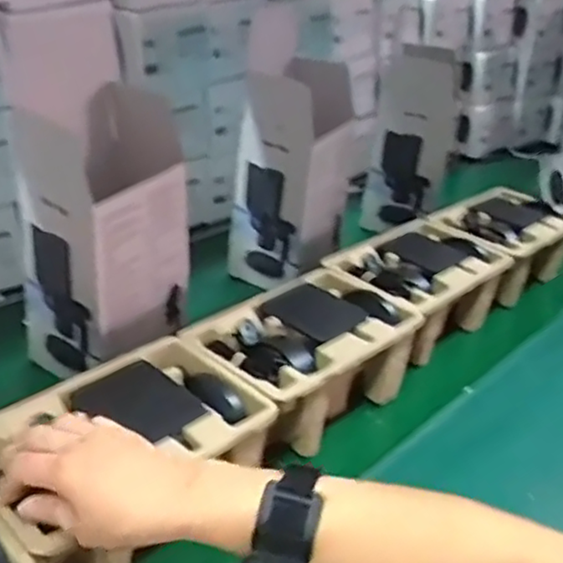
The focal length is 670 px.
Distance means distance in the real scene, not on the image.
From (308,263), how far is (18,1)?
0.479 metres

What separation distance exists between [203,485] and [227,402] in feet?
0.594

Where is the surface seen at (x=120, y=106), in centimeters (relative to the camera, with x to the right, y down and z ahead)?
(-18.1, -19.7, 75.2)

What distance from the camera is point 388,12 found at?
125.4cm

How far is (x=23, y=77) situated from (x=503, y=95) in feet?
4.071

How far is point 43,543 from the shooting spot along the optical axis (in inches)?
17.20

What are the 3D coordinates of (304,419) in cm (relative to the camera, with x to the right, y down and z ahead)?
(2.1, 13.1, 63.8)

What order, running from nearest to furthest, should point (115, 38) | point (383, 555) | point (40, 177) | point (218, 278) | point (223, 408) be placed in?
point (383, 555) → point (223, 408) → point (40, 177) → point (115, 38) → point (218, 278)

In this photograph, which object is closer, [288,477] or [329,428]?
[288,477]

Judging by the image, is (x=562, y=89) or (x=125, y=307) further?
(x=562, y=89)

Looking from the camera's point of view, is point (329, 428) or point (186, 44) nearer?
point (329, 428)

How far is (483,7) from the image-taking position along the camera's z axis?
5.005 feet

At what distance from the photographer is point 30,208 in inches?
26.30

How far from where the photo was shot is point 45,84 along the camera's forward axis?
80.8cm

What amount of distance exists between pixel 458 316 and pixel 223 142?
1.512ft

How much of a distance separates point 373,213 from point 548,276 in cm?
29.9

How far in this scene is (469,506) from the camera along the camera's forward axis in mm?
388

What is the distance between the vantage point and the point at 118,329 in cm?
69.9

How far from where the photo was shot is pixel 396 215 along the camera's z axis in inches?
44.28

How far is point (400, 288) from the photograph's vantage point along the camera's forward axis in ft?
2.512

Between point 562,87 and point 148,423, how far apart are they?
5.404 feet

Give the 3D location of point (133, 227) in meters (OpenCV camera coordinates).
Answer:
(-0.152, -0.055, 0.687)

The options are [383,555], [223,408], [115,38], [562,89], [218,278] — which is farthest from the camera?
[562,89]
